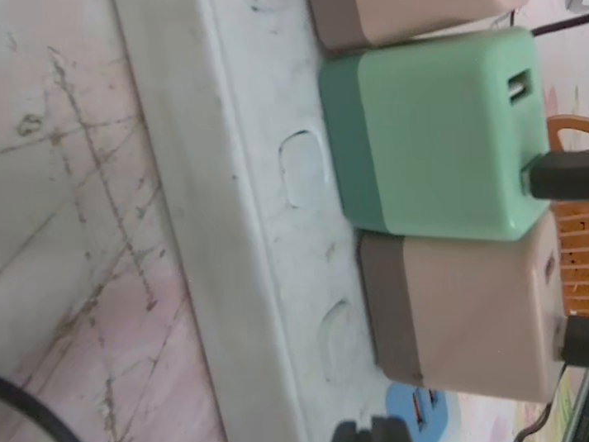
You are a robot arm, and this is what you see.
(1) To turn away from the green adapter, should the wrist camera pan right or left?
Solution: left
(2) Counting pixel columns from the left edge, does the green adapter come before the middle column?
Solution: no
